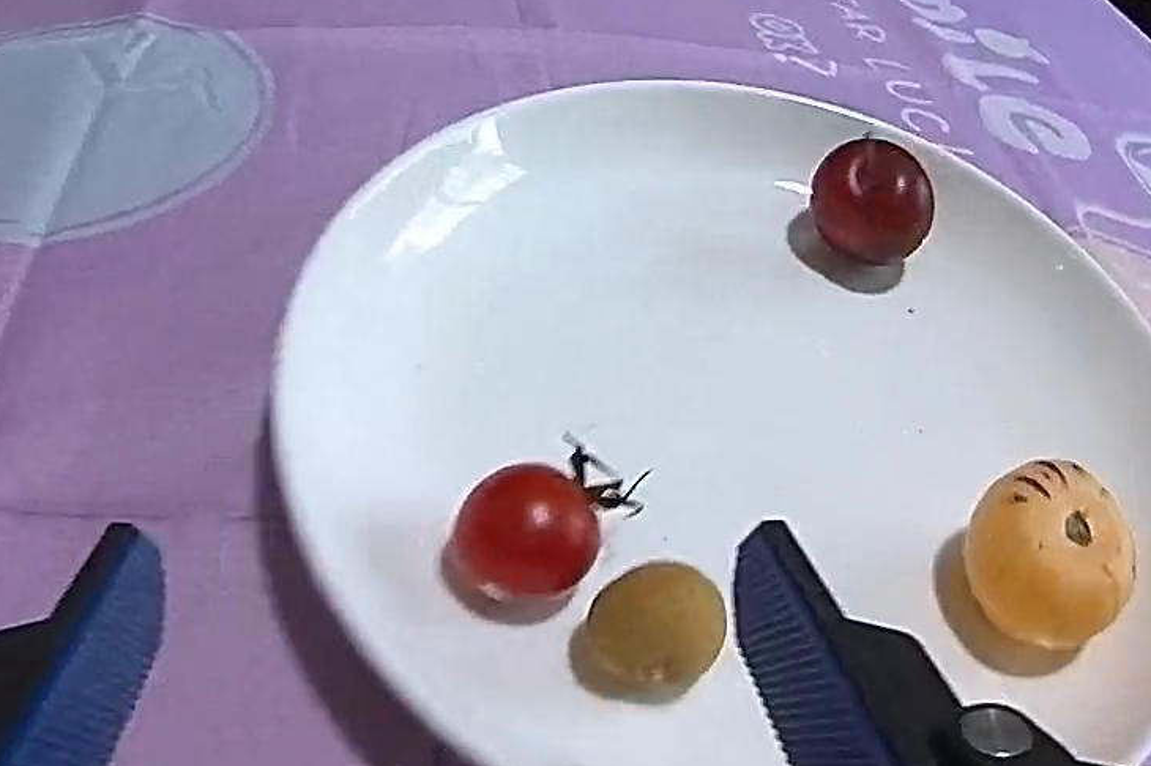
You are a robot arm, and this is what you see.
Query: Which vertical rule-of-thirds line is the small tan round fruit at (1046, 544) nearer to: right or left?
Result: Right
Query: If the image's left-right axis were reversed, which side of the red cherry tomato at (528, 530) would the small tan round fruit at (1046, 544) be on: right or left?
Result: Left
